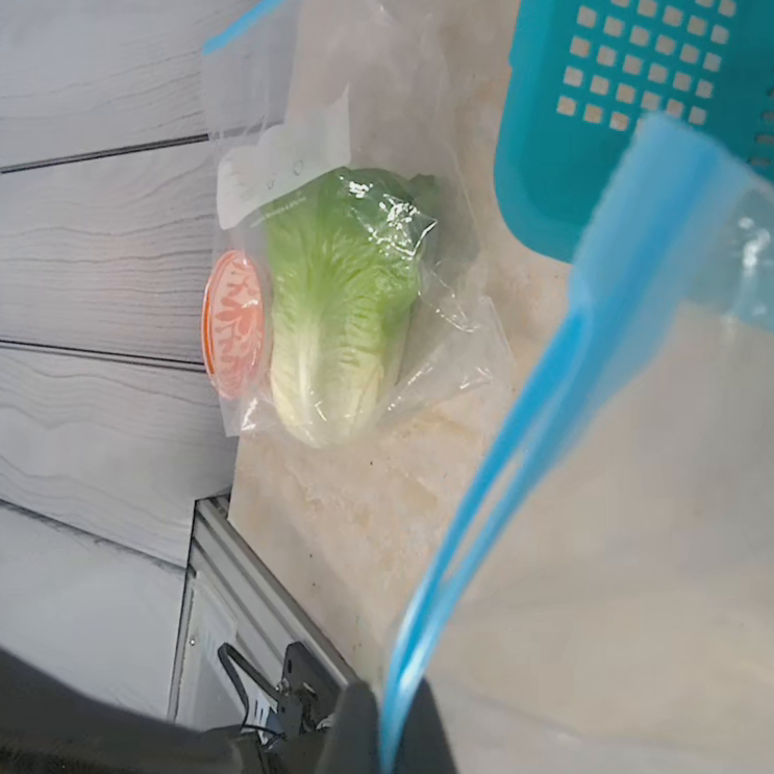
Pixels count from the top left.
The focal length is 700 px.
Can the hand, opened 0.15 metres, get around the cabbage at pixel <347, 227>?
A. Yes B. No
A
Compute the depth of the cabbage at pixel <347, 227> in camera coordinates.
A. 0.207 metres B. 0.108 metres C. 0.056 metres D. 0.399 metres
D
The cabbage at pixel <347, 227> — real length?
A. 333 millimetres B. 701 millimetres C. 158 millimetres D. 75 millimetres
C
